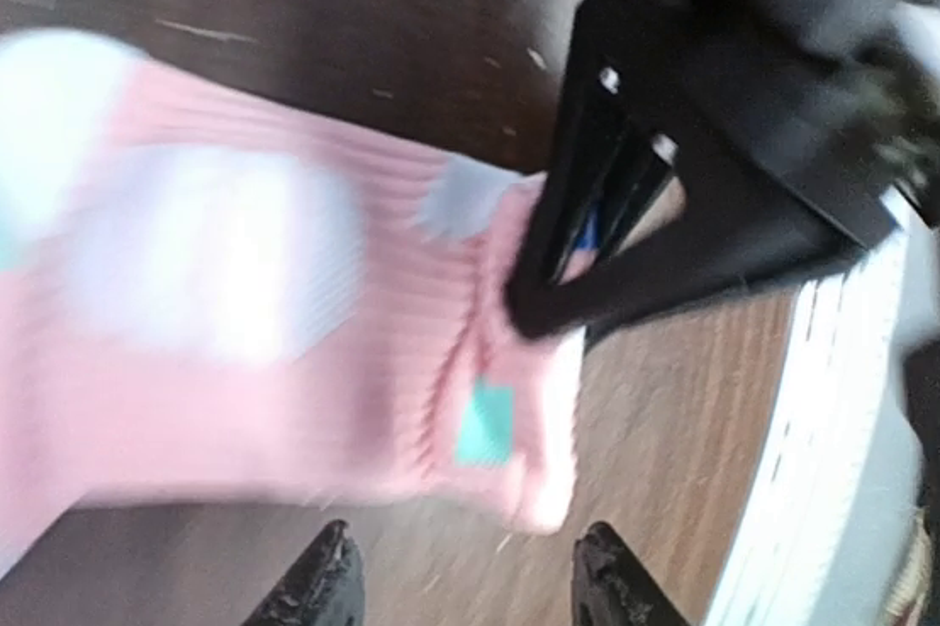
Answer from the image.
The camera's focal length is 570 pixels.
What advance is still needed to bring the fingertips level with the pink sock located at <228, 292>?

About 3.9 cm

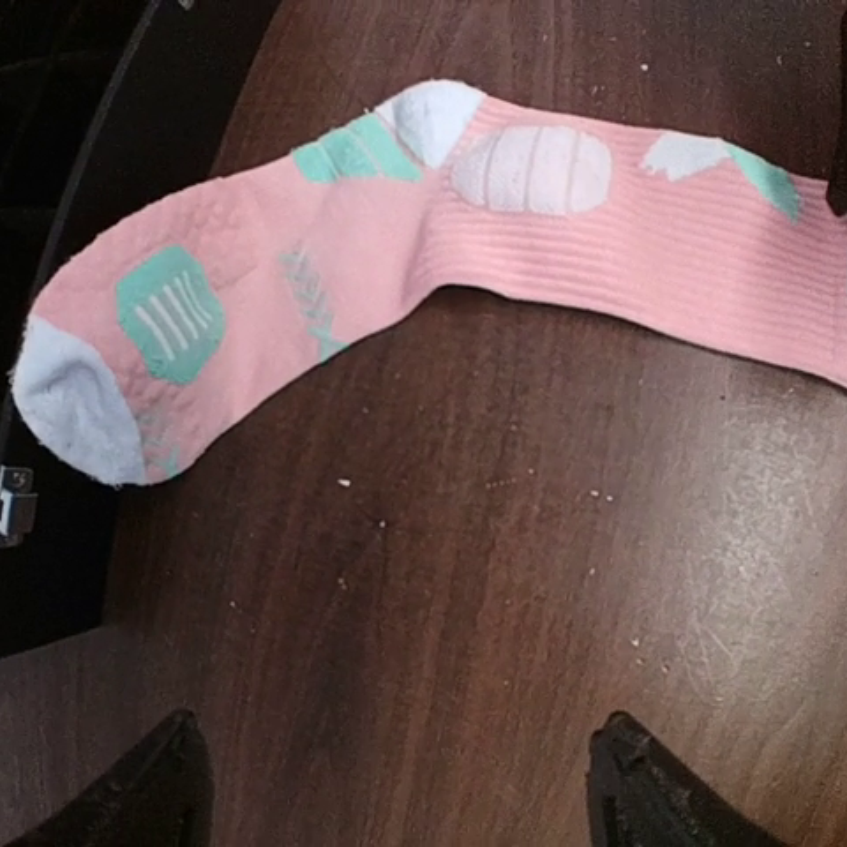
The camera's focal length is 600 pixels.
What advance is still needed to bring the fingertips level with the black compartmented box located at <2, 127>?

About 21.3 cm

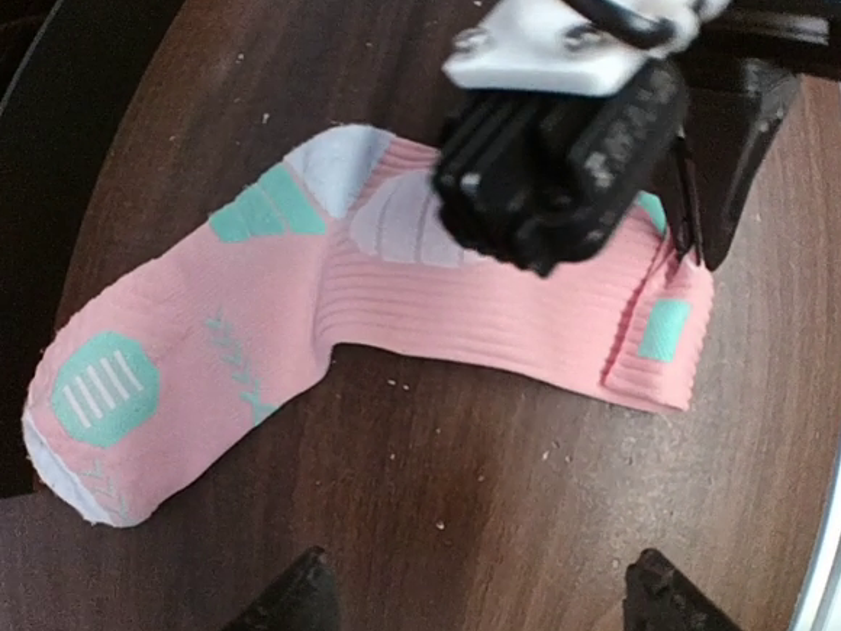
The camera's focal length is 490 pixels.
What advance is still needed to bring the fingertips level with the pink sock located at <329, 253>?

About 11.7 cm

